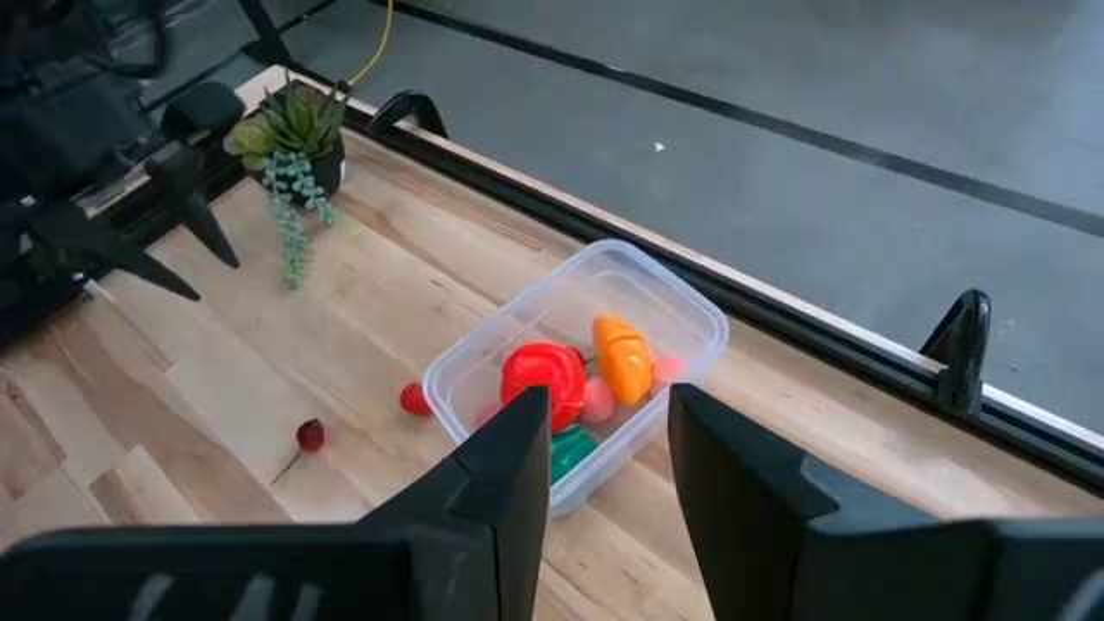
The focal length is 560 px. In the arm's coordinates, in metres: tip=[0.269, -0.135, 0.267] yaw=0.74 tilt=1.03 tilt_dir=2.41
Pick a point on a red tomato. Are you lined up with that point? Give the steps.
Red tomato: pixel (542, 363)
Where the gripper would land, going straight down: below the image
Offset right in the image: about -0.058 m
Offset up in the image: about 0.144 m
Image right, in the arm's axes = (cos(yaw), sin(yaw)) = (cos(0.74), sin(0.74)) = (0.738, 0.674)
Image up, in the arm's axes = (-sin(yaw), cos(yaw)) = (-0.674, 0.738)
Move = offset right * image right + offset up * image up = -0.058 * (0.738, 0.674) + 0.144 * (-0.674, 0.738) = (-0.140, 0.067) m
Target = tip + move = (0.269, -0.135) + (-0.140, 0.067) = (0.129, -0.068) m
Distance to move = sqrt((-0.140)^2 + 0.067^2) = 0.155 m
Lined up (within 0.02 m)? 0.155 >= 0.02, so no
